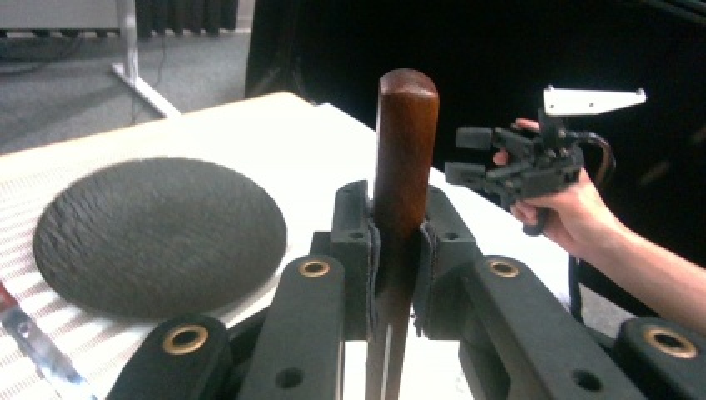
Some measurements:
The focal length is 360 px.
Q1. From the camera's point of view, is the handle near (405, 157) or the metal blade near (34, 349) farther away? Answer in a sentence.
A1. The metal blade is farther.

Q2. Please compare the spot at pixel (418, 22) and the spot at pixel (225, 39) and say which is nearer to the camera. Tell me briefly.
A2. Looks like the spot at pixel (418, 22).

Q3. Along the viewing direction, how far away is the spot at pixel (323, 124)? A rough figure will do. Tell me briefly.
A3. About 0.63 meters.

Q4. Who is nearer to the camera, the spot at pixel (400, 305) or the spot at pixel (561, 252)? Tell me briefly.
A4. The spot at pixel (400, 305), it seems.

Q5. Find the real distance, not the image one, between the spot at pixel (225, 39) and the metal blade near (34, 349). A rough figure will do. Answer in a sentence.
A5. They're about 2.55 meters apart.

